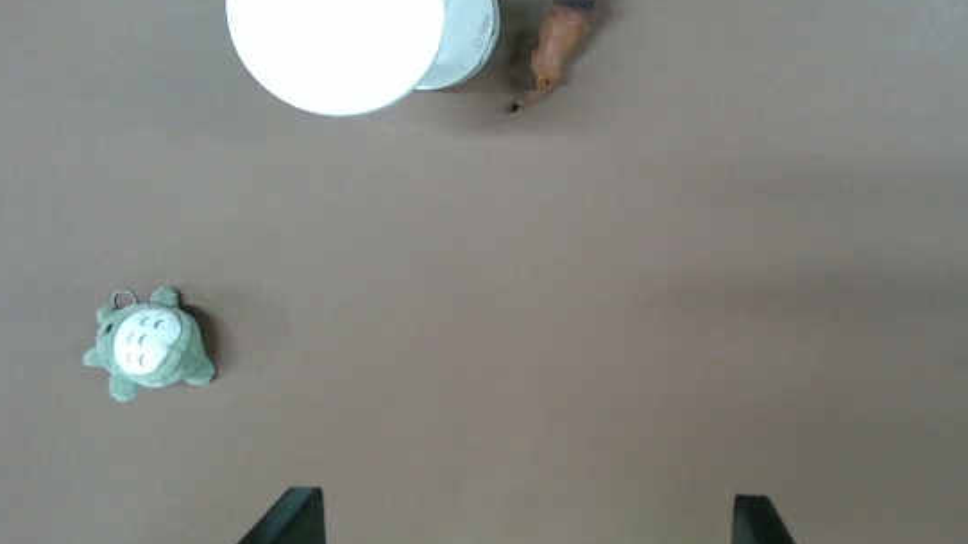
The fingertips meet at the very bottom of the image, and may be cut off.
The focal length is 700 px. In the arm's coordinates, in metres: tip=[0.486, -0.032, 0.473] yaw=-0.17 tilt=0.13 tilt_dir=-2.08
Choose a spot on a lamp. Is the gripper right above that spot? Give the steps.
Lamp: pixel (355, 13)
Spot straight below the gripper: (584, 230)
Error right in the image ≈ -0.116 m
Error up in the image ≈ 0.157 m
Image right, in the arm's axes = (cos(yaw), sin(yaw)) = (cos(-0.17), sin(-0.17)) = (0.986, -0.169)
Image up, in the arm's axes = (-sin(yaw), cos(yaw)) = (0.169, 0.986)
Move = error right × image right + error up × image up = -0.116 × (0.986, -0.169) + 0.157 × (0.169, 0.986) = (-0.088, 0.174) m
Target = tip + move = (0.486, -0.032) + (-0.088, 0.174) = (0.398, 0.142) m
Distance to move = √((-0.088)² + 0.174²) = 0.195 m
Lined up (within 0.02 m)? 0.195 ≥ 0.02, so no
